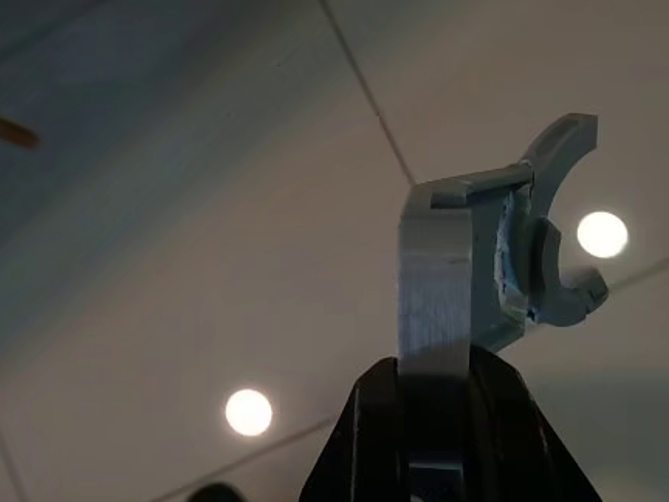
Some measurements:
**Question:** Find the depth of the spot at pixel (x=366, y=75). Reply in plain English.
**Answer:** The depth of the spot at pixel (x=366, y=75) is 70.9 centimetres.

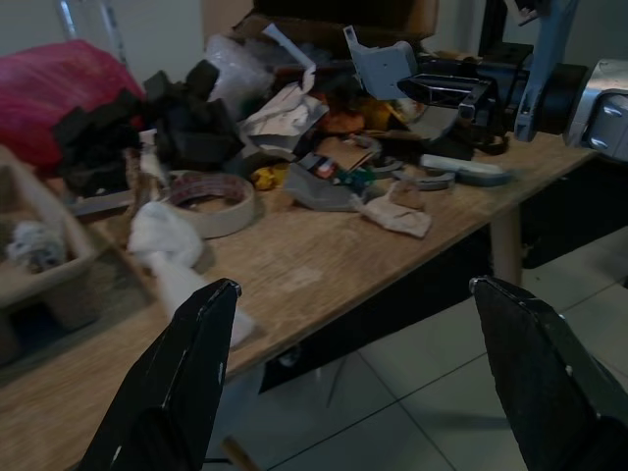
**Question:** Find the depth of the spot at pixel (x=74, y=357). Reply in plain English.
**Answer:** The depth of the spot at pixel (x=74, y=357) is 23.7 centimetres.

